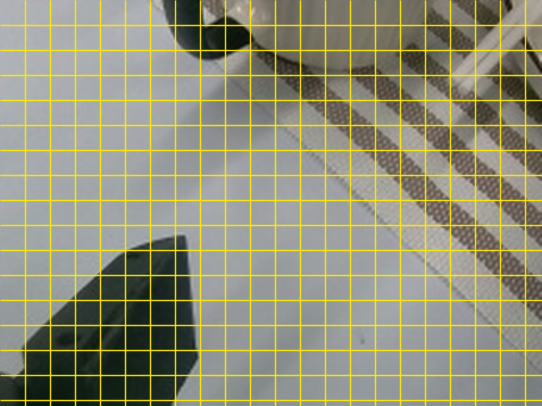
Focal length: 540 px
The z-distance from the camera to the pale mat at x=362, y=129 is 199 mm.
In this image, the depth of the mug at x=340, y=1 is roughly 174 mm.
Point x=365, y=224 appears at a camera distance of 182 mm.
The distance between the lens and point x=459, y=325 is 168 mm.
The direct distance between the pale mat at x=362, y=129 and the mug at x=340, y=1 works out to 46 mm.
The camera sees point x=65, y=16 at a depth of 212 mm.
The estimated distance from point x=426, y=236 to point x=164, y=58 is 116 mm.
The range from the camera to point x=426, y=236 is 181 mm.
